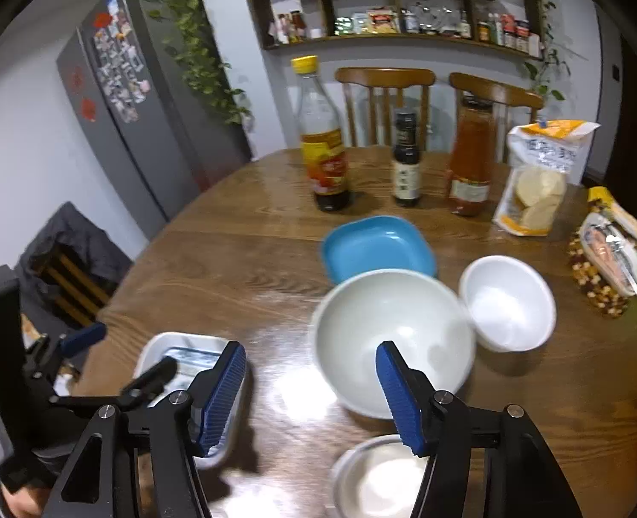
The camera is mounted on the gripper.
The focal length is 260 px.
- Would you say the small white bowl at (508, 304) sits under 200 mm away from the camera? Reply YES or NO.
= NO.
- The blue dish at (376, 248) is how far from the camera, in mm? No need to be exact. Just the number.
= 346
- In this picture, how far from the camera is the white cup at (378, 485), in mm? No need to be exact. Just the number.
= 160
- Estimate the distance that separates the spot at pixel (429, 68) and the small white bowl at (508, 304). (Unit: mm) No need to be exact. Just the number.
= 1210
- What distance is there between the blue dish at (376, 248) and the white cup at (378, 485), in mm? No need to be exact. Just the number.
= 280
